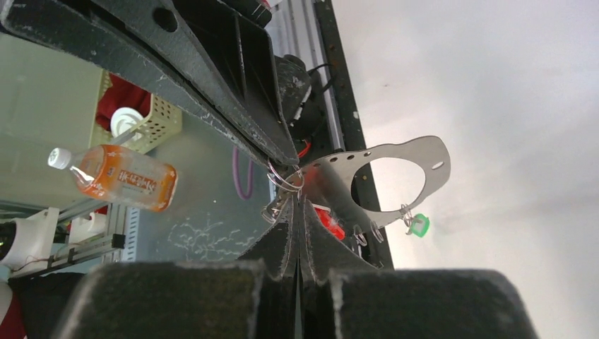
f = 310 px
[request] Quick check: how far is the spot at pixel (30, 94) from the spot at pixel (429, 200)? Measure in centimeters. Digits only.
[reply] 164
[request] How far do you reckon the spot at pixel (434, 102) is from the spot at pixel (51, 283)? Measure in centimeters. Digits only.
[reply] 92
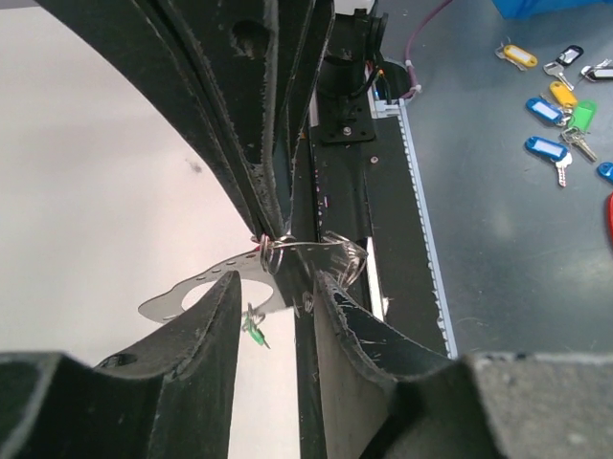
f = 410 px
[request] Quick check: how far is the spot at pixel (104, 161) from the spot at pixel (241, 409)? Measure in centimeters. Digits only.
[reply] 37
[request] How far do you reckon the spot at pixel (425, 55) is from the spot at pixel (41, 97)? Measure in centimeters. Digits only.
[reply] 57
